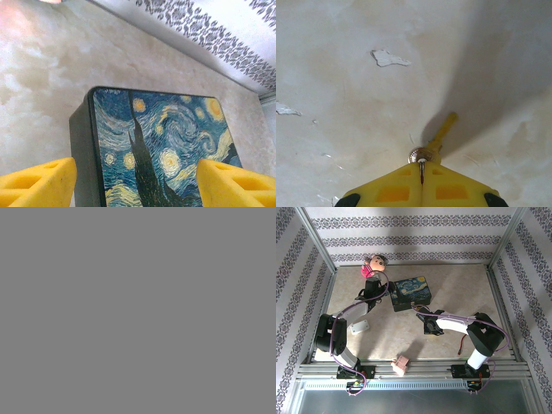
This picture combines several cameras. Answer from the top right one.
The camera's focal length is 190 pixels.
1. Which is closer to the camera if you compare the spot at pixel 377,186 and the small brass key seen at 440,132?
The spot at pixel 377,186 is the nearer one.
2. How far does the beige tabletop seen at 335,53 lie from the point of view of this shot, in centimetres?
Looks like 8.4cm.
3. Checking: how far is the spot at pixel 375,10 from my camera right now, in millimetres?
Its depth is about 81mm.
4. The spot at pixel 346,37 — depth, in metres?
0.083m from the camera.
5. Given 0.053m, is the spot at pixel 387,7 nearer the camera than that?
no
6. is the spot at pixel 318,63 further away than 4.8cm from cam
yes
